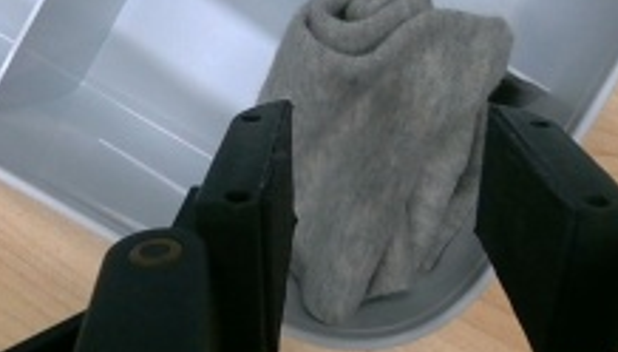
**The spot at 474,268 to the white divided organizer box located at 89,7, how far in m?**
Around 0.131 m.

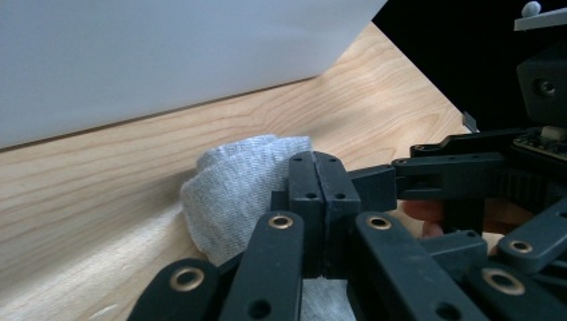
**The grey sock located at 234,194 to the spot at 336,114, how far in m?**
Around 0.143 m.

